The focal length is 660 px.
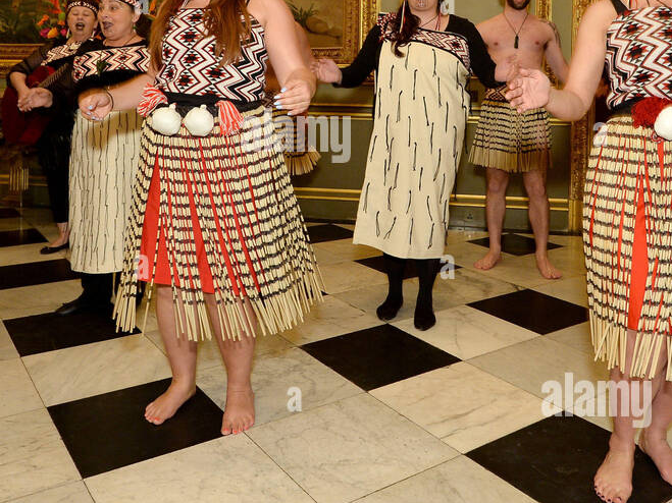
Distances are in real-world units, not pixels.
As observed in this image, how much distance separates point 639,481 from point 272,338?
5.05 ft

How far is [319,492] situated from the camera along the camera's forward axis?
5.99 feet

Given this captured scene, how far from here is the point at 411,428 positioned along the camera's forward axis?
7.24 feet

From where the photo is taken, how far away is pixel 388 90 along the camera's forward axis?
3057 millimetres

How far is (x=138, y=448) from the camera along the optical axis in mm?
2019

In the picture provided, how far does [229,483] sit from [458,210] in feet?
13.5

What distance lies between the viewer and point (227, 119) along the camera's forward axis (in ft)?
5.88

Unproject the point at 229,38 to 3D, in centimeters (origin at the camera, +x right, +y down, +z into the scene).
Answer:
(-30, -60, 179)

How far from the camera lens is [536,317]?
334cm

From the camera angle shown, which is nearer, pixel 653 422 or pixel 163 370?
pixel 653 422

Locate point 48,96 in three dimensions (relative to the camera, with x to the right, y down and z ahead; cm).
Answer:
(-120, -65, 261)

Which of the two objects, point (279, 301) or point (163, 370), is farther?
point (163, 370)

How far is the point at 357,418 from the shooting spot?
7.38 feet

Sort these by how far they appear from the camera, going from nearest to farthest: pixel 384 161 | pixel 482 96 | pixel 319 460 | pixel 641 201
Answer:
pixel 641 201 → pixel 319 460 → pixel 384 161 → pixel 482 96

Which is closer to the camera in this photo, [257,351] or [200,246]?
[200,246]

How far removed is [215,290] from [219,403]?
0.57 meters

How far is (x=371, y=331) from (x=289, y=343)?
1.35 feet

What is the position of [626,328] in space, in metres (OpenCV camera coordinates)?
(0.72, 0.18, 1.71)

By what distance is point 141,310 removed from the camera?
343 centimetres

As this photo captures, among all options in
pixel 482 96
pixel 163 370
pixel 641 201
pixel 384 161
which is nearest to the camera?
pixel 641 201

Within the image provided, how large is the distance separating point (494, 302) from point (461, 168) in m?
2.31

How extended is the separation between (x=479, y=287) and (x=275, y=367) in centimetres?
161

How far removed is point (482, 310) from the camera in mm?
3444
